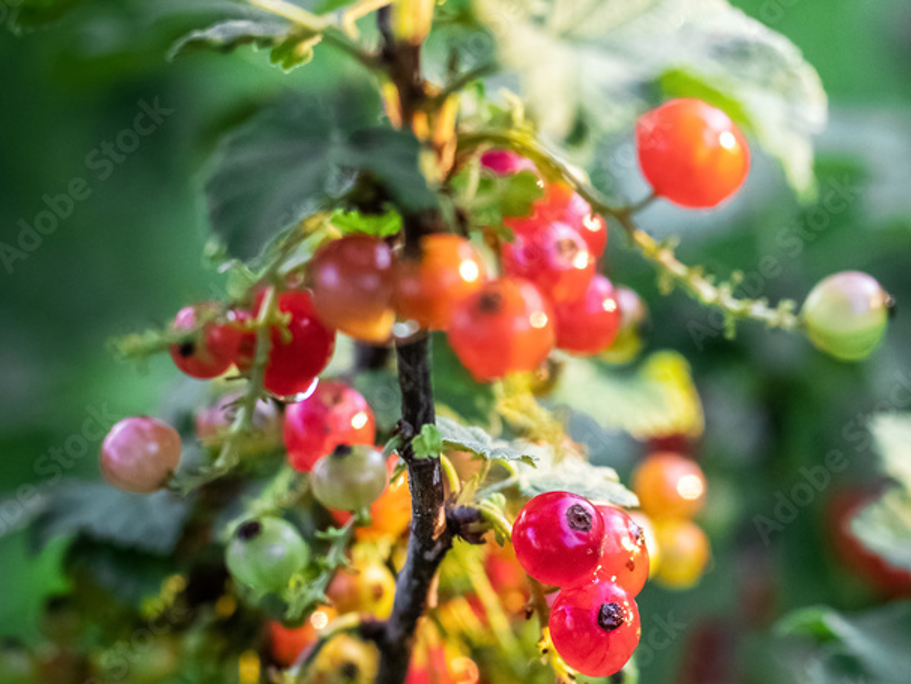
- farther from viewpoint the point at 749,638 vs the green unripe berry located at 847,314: point at 749,638
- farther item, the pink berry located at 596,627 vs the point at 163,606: point at 163,606
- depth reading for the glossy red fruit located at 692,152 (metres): 0.157
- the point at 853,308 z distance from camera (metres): 0.159
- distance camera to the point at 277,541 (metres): 0.146
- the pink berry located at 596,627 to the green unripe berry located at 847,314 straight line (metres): 0.039
